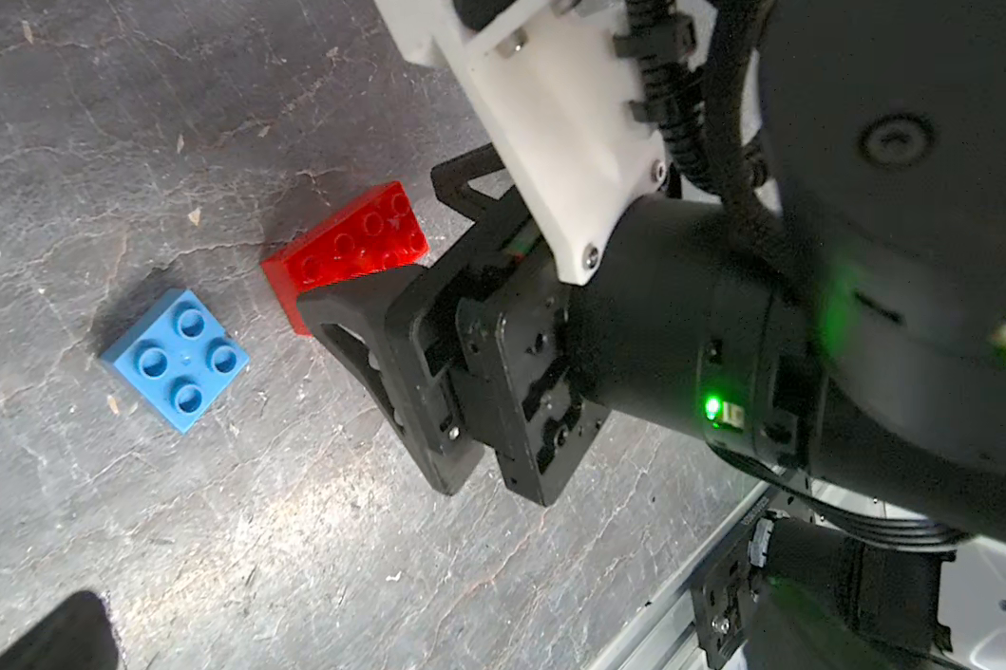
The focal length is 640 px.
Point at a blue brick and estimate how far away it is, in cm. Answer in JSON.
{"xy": [180, 362], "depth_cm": 20.3}
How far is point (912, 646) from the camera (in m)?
0.39
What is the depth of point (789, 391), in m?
0.14
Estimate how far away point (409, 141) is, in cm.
29.2
